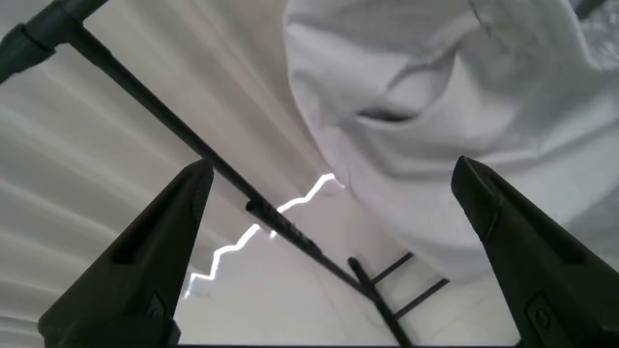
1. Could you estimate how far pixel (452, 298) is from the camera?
The depth is 40.9 inches.
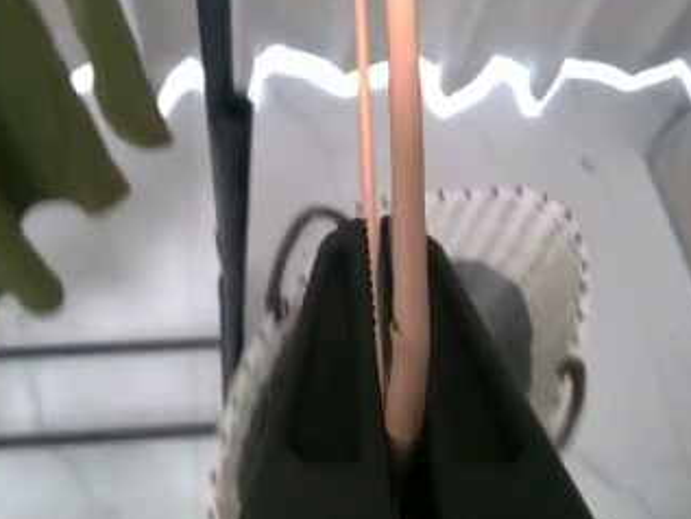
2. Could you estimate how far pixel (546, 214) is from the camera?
The depth is 35.4 inches.
